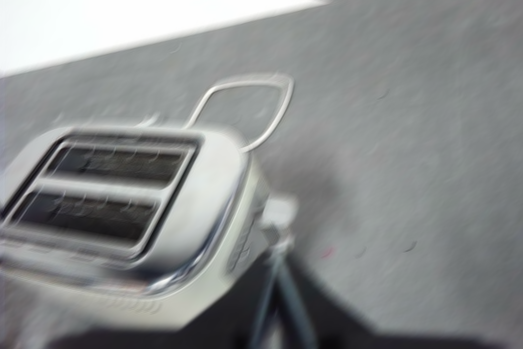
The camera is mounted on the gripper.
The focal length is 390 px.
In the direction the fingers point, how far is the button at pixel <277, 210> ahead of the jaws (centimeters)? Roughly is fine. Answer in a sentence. Only counting the approach direction, the button at pixel <277, 210> is forward of the fingertip plane by 18 centimeters.
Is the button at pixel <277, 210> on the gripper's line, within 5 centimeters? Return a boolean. false
